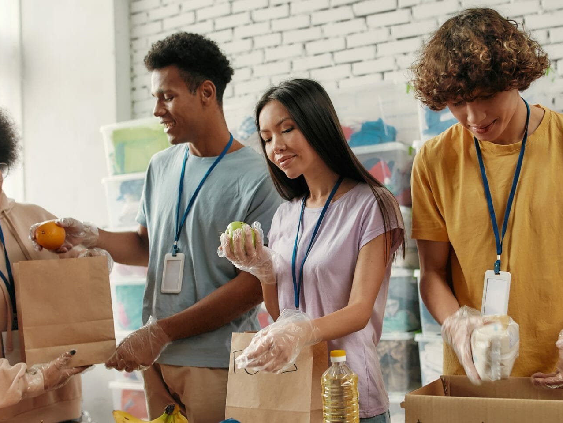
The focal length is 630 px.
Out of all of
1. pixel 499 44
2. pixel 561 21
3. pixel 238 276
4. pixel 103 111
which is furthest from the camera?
pixel 103 111

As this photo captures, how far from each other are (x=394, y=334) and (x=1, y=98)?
11.0 ft

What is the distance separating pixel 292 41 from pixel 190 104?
2284 mm

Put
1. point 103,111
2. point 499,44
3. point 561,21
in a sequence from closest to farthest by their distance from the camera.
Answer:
point 499,44
point 561,21
point 103,111

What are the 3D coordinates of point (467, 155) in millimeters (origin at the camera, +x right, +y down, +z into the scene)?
(481, -144, 1644)

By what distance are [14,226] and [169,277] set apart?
52cm

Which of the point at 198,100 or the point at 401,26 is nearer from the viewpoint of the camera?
the point at 198,100

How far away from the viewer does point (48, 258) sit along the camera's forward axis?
200 cm

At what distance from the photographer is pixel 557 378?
1.37m

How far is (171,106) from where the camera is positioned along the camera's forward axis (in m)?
2.16

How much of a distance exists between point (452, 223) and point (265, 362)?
0.62m

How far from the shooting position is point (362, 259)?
1557mm

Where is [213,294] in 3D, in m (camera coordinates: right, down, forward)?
(-0.21, 0.26, 1.96)

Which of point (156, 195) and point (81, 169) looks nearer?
point (156, 195)

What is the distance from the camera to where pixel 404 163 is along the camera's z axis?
10.9 feet

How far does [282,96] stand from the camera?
5.53 ft

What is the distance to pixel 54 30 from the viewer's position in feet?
15.7

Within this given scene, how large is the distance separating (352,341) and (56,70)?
3.98m

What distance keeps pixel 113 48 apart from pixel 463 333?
12.8 ft

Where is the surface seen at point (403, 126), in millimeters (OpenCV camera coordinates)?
(646, -453, 3377)

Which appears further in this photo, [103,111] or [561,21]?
[103,111]

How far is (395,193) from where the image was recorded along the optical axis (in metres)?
3.27

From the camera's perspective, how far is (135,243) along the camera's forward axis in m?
2.38
